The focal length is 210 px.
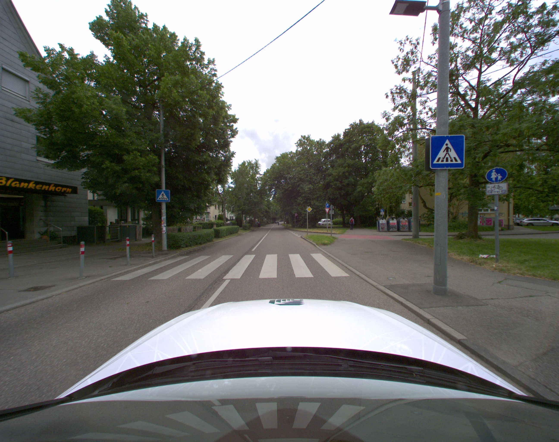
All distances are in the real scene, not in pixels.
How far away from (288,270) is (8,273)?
8124 millimetres

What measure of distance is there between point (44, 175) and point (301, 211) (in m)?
31.9

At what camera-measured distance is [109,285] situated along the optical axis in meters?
5.18

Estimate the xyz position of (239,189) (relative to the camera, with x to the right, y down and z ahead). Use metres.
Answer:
(-5.81, -4.02, 27.85)

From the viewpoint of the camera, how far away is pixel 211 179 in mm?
12051

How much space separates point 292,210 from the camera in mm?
40738

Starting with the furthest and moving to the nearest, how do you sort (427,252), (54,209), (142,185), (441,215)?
(441,215), (54,209), (142,185), (427,252)

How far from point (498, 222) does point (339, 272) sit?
91.6 ft

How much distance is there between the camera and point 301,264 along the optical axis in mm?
7409

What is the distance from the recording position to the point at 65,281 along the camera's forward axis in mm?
5352

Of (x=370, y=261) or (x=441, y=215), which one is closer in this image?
(x=370, y=261)

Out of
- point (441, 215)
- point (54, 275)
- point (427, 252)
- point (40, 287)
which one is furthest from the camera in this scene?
point (441, 215)

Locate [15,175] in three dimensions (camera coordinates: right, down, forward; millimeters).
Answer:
(-12809, -2073, 10014)

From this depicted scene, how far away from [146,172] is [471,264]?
12660 millimetres

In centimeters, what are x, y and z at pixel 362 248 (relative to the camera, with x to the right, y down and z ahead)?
(411, 145, 1087)

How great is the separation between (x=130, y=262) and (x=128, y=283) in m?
2.74

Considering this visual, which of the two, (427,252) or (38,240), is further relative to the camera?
(38,240)

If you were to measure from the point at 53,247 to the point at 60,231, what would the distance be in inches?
62.8

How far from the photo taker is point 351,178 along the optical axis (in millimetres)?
34300

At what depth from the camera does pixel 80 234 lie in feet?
41.9

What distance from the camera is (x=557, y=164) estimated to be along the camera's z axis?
8908 millimetres

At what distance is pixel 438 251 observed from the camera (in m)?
9.00
